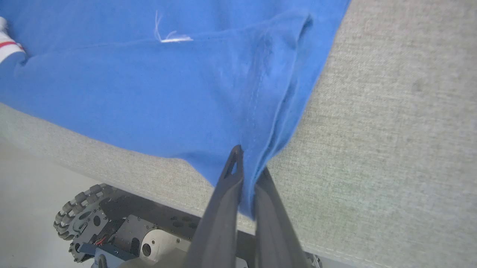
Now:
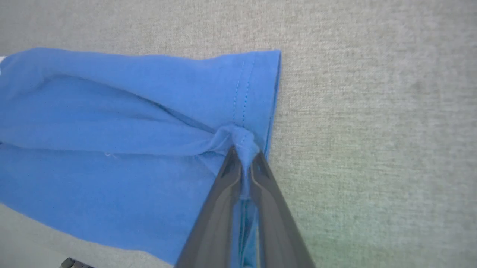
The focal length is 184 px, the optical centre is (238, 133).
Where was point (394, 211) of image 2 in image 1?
[441, 137]
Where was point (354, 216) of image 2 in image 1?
[405, 140]
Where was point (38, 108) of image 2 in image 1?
[91, 24]
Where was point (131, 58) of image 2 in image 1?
out of view
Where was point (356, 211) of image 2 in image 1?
[407, 135]
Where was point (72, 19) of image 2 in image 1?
out of view
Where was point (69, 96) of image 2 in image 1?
[127, 13]
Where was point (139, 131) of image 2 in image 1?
[204, 49]
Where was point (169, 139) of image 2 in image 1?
[235, 58]
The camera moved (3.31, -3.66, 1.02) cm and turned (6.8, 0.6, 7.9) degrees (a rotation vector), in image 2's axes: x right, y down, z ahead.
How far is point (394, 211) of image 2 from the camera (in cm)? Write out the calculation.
Match in image 1: (441, 137)
Lens distortion: too large to triangulate
Estimated depth ≈ 8.0 cm
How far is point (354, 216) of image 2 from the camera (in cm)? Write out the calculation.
Match in image 1: (405, 140)
Lens distortion: too large to triangulate
Estimated depth ≈ 8.4 cm
